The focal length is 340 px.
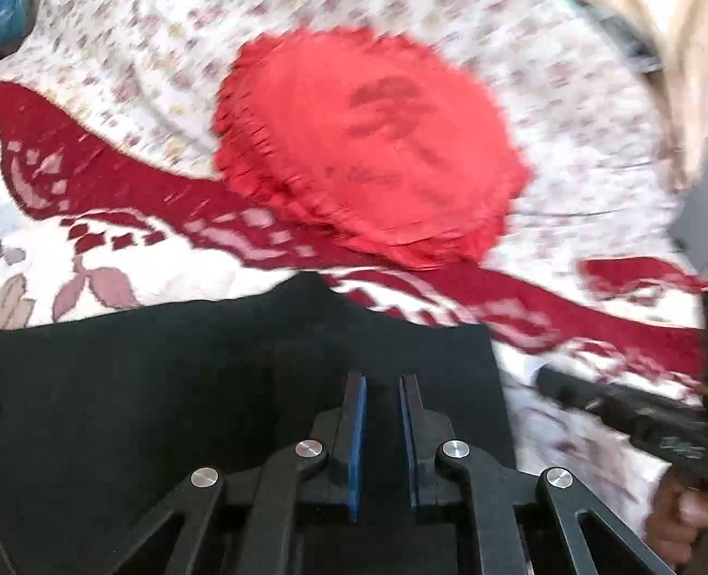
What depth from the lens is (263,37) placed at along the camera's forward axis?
15.10 inches

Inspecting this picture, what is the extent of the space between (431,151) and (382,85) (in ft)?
0.32

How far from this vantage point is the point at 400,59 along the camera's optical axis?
0.37 metres

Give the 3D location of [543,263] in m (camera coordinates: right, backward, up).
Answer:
(0.355, -0.565, 0.050)

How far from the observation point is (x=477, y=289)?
0.33 meters

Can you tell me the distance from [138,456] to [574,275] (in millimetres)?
689

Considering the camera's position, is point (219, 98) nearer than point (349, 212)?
No

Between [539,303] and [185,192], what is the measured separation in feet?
1.33

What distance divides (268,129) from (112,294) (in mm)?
217

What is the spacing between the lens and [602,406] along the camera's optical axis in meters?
0.14

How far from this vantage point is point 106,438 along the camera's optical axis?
0.12 m

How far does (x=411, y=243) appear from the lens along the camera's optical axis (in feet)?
1.10

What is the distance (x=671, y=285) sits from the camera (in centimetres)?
50.3

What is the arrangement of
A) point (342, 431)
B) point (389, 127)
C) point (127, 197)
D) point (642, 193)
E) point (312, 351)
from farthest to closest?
point (642, 193), point (389, 127), point (127, 197), point (312, 351), point (342, 431)

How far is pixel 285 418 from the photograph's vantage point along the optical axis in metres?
0.16

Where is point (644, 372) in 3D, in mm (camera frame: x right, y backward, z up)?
(412, -337, -117)

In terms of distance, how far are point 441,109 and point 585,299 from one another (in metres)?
0.40

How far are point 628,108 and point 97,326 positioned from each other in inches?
37.79

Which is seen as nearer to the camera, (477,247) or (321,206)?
(321,206)

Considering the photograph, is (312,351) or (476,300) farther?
(476,300)

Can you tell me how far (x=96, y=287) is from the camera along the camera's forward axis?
18.9 centimetres

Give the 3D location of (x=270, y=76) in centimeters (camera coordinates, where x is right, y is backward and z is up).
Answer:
(-9.8, -32.3, 24.0)

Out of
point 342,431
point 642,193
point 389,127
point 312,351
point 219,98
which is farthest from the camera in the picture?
point 642,193
